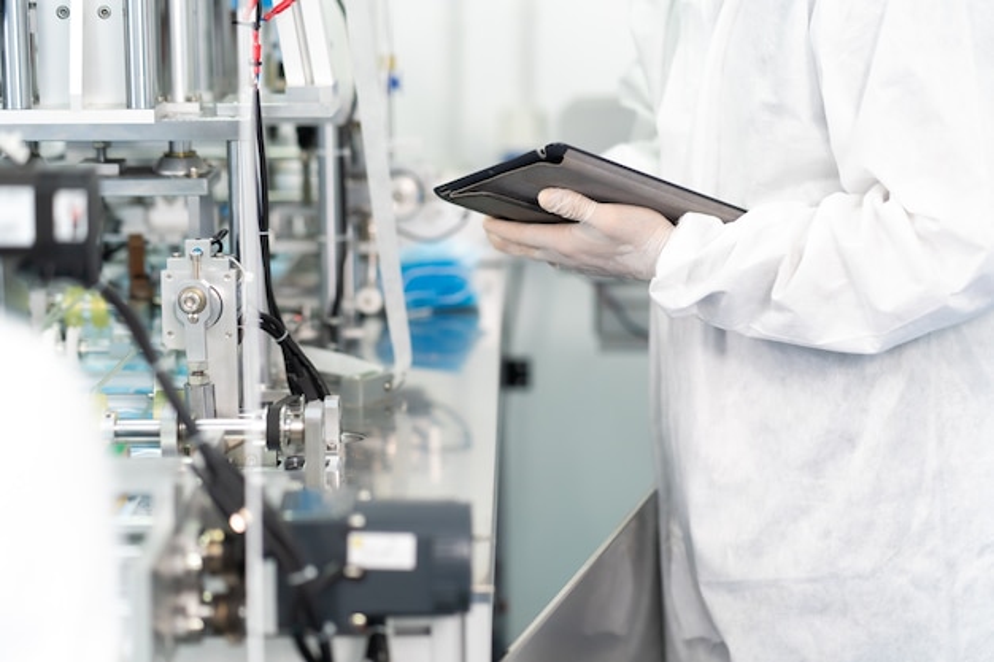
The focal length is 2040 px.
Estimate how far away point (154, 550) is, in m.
1.354
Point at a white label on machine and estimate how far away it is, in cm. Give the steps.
Position in the image: (383, 551)
Edge pixels: (348, 548), (416, 553)
Apparent span = √((416 − 348)² + (553 − 548)²) = 68 px
True span ≈ 4.7 cm
Distance = focal length × true span / apparent span = 2040 × 4.7 / 68 = 141.0 cm
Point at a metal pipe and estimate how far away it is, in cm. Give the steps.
Position in the image: (204, 426)
Edge pixels: (115, 431), (264, 424)
Apparent span = √((264 − 115)² + (431 − 424)²) = 149 px
True span ≈ 11.8 cm
Distance = focal length × true span / apparent span = 2040 × 11.8 / 149 = 161.6 cm
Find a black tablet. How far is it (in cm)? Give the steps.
Position in the image: (572, 175)
Edge pixels: (435, 188), (743, 210)
Apparent span = √((743 − 435)² + (210 − 188)²) = 309 px
True span ≈ 25.6 cm
Distance = focal length × true span / apparent span = 2040 × 25.6 / 309 = 169.0 cm
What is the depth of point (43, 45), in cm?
173.3
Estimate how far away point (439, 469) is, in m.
1.760
